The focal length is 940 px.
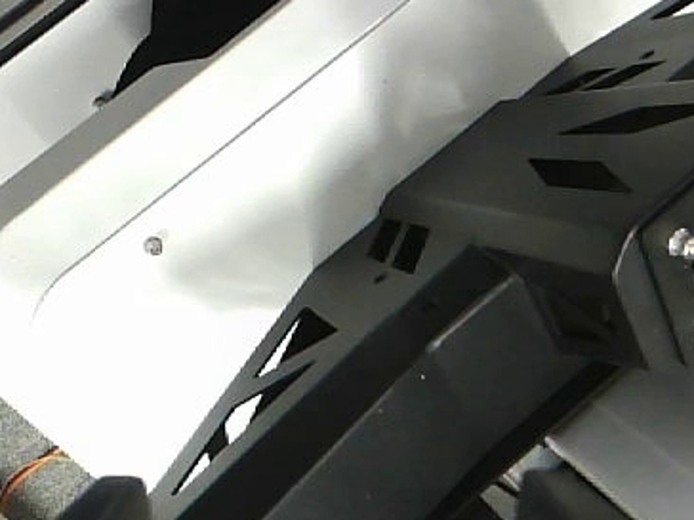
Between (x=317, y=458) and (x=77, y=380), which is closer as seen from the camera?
(x=317, y=458)

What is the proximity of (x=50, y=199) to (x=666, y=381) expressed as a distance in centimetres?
27.8

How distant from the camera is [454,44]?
0.456 m

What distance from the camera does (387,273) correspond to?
406 millimetres

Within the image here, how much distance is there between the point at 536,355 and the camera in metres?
0.386

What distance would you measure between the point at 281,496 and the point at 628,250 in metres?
0.151

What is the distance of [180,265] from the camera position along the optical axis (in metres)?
0.431

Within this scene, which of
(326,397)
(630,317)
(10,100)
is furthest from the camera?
(10,100)

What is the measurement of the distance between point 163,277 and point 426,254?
122mm

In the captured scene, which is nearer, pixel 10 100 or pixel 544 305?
pixel 544 305

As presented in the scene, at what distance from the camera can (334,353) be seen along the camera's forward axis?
0.369 meters

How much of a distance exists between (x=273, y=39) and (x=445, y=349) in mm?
163

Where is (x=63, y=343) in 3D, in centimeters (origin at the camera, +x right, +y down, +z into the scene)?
(-12.7, 3.8, 42.0)

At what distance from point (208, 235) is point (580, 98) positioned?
0.570 ft

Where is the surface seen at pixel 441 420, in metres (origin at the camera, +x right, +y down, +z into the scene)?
(0.037, 0.063, 0.370)

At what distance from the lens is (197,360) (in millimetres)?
459

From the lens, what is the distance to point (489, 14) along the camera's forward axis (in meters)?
0.459

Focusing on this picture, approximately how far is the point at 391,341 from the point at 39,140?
0.329 metres

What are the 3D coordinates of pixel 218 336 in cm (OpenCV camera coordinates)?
(-6.3, 3.7, 45.8)

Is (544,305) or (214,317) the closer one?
(544,305)

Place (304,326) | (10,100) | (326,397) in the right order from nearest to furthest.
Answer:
(326,397)
(304,326)
(10,100)

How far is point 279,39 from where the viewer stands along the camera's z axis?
0.423m

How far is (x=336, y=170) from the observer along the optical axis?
17.75 inches
